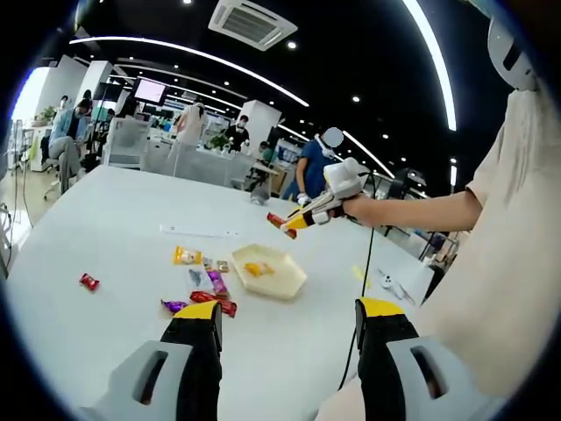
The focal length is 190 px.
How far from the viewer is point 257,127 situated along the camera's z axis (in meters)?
4.922

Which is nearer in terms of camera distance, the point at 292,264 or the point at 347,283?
the point at 292,264

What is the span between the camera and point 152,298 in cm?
25.7

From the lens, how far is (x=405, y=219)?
31.3cm

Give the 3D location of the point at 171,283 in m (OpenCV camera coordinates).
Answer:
(-0.237, 0.142, 0.316)

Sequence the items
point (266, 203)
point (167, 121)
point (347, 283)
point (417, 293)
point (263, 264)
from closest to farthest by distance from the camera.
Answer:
point (263, 264) → point (347, 283) → point (417, 293) → point (266, 203) → point (167, 121)

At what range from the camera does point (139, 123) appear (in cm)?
128.5

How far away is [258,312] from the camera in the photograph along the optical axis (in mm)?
354

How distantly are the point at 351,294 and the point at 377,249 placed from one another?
77.3 cm

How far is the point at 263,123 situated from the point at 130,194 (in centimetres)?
512.0

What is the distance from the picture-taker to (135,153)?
4.670 feet

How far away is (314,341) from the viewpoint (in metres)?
0.324

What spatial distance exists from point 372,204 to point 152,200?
73.4cm

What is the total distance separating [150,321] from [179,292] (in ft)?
0.322

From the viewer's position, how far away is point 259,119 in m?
4.886

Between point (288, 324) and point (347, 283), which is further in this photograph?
point (347, 283)

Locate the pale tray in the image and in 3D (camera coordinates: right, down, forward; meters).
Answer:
(267, 272), at (-0.049, 0.158, 0.500)

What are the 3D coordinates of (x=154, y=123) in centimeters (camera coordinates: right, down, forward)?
(-398.8, -281.6, 411.7)
